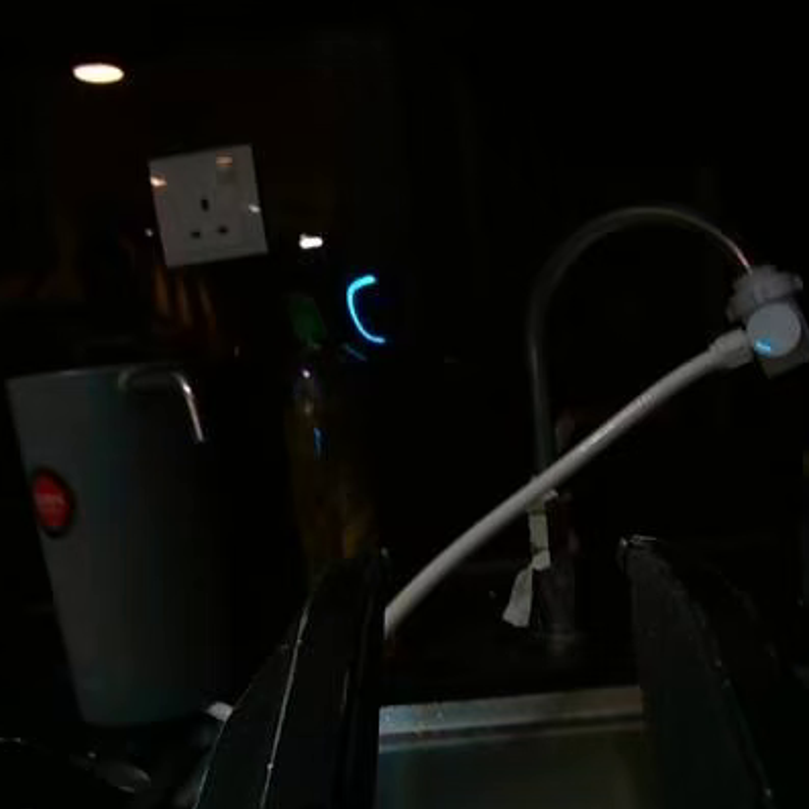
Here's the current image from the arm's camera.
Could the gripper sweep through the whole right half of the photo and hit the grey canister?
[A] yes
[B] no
B
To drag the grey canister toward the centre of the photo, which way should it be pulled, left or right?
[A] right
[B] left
A
